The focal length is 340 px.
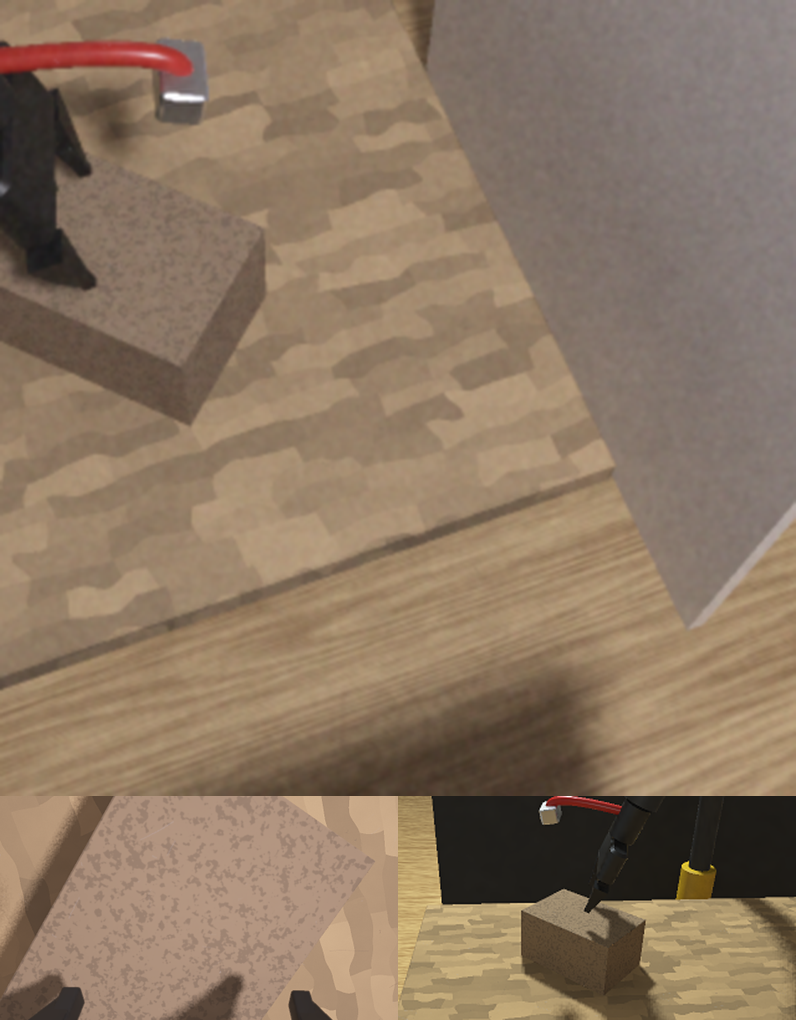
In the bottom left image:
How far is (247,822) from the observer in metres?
0.151

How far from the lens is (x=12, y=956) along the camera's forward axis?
0.256m

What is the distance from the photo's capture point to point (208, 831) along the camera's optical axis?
15.1 centimetres

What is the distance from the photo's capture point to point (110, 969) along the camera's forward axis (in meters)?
0.164

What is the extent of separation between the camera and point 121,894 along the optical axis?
0.513 ft

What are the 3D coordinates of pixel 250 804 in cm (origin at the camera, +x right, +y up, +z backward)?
(2.3, 4.6, -14.9)

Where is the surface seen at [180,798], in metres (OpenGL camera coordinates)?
(-0.008, 0.047, -0.148)

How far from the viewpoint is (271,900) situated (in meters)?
0.159

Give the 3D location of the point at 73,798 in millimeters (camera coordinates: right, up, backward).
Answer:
(-85, 74, -233)

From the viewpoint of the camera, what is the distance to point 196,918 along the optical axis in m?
0.160

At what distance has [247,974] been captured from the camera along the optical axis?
0.548ft

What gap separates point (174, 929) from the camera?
161mm

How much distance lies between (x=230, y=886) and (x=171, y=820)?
0.040 metres

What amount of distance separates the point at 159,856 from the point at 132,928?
0.116 feet
